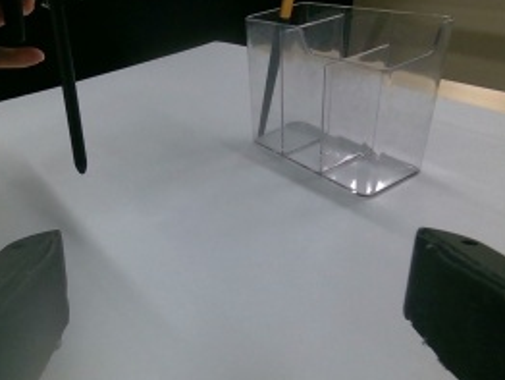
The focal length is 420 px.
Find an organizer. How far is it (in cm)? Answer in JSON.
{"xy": [345, 62], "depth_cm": 24.0}
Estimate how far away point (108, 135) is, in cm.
41.6
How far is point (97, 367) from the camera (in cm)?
19.5
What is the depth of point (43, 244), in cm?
7.5
